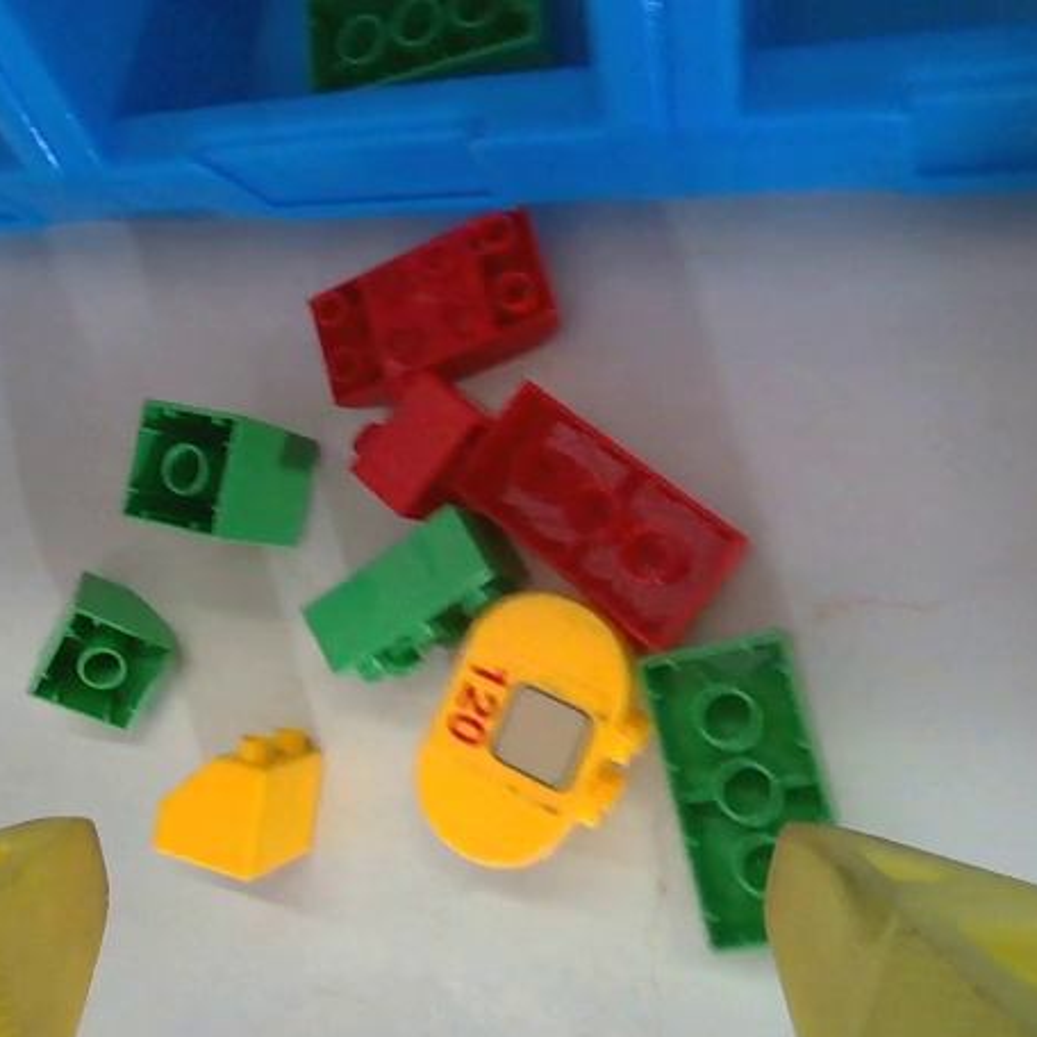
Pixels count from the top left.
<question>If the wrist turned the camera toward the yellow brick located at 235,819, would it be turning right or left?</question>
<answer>Left.</answer>
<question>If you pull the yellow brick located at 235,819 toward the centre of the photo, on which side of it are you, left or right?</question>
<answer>Right.</answer>
